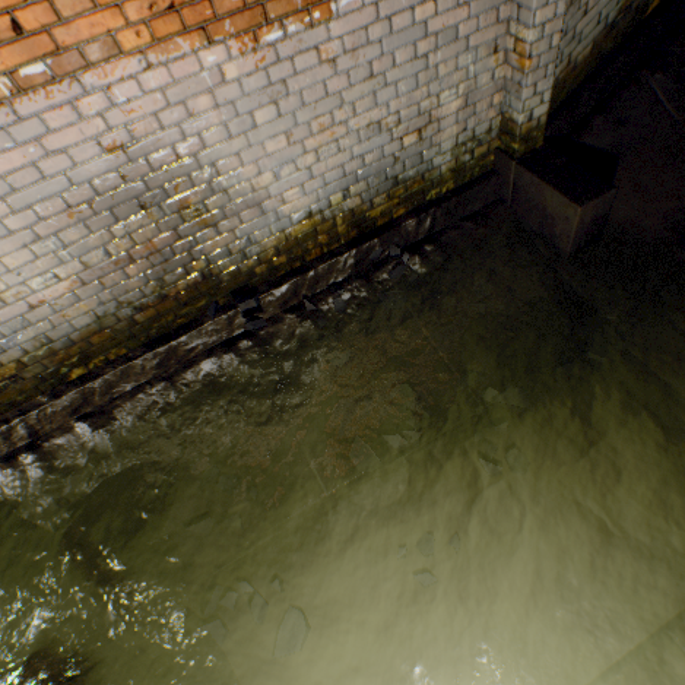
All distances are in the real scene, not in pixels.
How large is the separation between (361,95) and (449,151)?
3.04 ft

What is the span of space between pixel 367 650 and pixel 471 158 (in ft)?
11.6

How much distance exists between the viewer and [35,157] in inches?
94.7

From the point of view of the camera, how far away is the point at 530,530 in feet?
9.40

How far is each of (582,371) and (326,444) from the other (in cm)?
200

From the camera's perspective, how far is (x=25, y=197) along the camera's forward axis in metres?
2.51

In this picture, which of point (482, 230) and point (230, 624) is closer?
point (230, 624)

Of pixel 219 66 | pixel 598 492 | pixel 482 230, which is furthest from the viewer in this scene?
pixel 482 230

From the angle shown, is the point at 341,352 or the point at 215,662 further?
the point at 341,352

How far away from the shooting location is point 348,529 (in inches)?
123

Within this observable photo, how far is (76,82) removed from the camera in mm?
2267

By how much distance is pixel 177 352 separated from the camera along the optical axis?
11.6 ft

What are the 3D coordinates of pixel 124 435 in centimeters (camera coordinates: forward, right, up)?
(348, -155, -68)

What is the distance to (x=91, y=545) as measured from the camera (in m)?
3.04

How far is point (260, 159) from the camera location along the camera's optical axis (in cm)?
292

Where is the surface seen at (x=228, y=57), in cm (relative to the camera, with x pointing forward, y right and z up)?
(246, -57, 145)

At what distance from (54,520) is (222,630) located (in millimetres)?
1428

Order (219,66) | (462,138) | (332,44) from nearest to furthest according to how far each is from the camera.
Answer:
1. (219,66)
2. (332,44)
3. (462,138)

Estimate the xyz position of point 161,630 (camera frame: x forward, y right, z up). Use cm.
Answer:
(276, -104, -167)

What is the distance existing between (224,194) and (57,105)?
92cm

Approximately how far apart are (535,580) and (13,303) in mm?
3478

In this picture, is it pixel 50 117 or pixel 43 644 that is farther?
pixel 43 644

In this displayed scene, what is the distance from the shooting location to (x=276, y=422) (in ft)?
11.4
